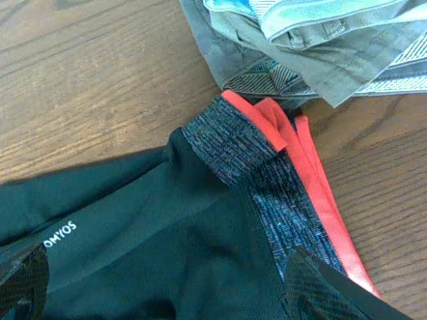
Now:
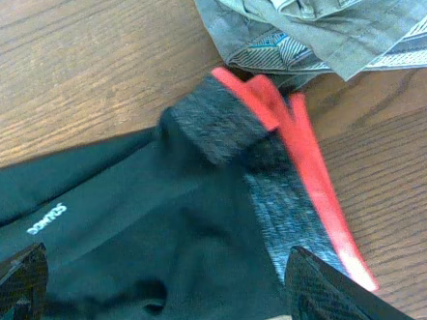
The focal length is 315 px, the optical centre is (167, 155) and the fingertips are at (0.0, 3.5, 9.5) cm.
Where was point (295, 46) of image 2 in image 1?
[286, 73]
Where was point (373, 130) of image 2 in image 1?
[362, 153]
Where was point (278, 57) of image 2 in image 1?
[271, 83]
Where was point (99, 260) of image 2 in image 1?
[107, 278]
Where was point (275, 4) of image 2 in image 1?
[266, 35]
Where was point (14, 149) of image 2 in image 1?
[14, 168]
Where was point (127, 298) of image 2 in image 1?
[134, 318]
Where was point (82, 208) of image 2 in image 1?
[92, 226]
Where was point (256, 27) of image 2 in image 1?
[249, 54]
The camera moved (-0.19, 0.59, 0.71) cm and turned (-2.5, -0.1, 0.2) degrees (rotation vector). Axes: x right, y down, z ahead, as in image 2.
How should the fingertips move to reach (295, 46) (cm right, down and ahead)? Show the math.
In image 1: (286, 73)
Lens distortion: small
Corrected for the turn = (286, 73) rotated by (2.5, 0.1, -0.2) degrees = (288, 58)
Shift in y = 58 − 46 = 12 px
Pixels from centre = 58 − 155 = -97 px
Depth = (focal length × move down − pixels from centre × move ahead) / shift = (315 × 0.59 − (-97) × 0.71) / 12 = (185.85 − (-68.87)) / 12 = 254.72 / 12 = 21.2 cm
Right of the camera = (x − centre x) × depth / focal length = (295 − 167) × 21.2 / 315 = 8.6 cm
Down from the camera = (y − centre y) × depth / focal length = (46 − 155) × 21.2 / 315 = -7.3 cm
From the fingertips = (right, down, depth) − fingertips = (8.6, -7.3, 21.2) − (0.0, 3.5, 9.5) = (8.6, -10.8, 11.7) cm
Between the fingers? no
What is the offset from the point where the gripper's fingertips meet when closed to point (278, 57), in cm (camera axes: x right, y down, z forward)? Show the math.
In image 1: (271, 83)
Lens distortion: small
Corrected for the turn = (271, 83) rotated by (2.5, 0.1, -0.2) degrees = (272, 68)
Shift in y = 68 − 57 = 11 px
Pixels from centre = 68 − 155 = -87 px
Depth = (focal length × move down − pixels from centre × move ahead) / shift = (315 × 0.59 − (-87) × 0.71) / 11 = (185.85 − (-61.77)) / 11 = 247.62 / 11 = 22.5 cm
Right of the camera = (x − centre x) × depth / focal length = (278 − 167) × 22.5 / 315 = 7.9 cm
Down from the camera = (y − centre y) × depth / focal length = (57 − 155) × 22.5 / 315 = -7.0 cm
From the fingertips = (right, down, depth) − fingertips = (7.9, -7.0, 22.5) − (0.0, 3.5, 9.5) = (7.9, -10.5, 13.0) cm
Between the fingers? no
